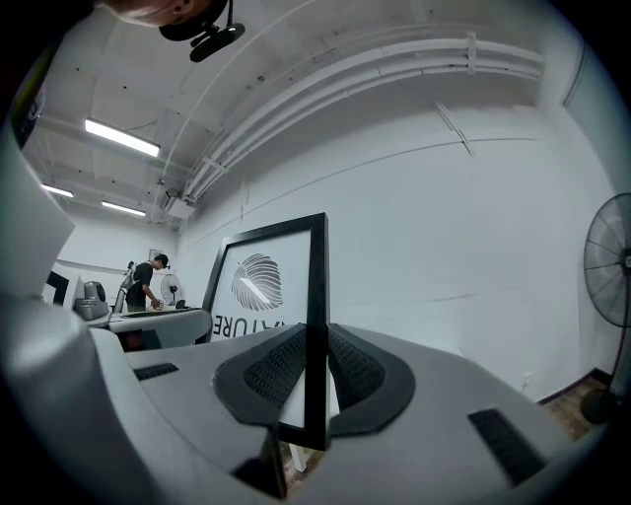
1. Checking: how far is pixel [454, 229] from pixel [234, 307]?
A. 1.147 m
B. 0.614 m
A.
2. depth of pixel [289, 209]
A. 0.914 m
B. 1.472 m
B.
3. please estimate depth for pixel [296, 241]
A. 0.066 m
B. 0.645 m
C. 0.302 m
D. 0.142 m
D.
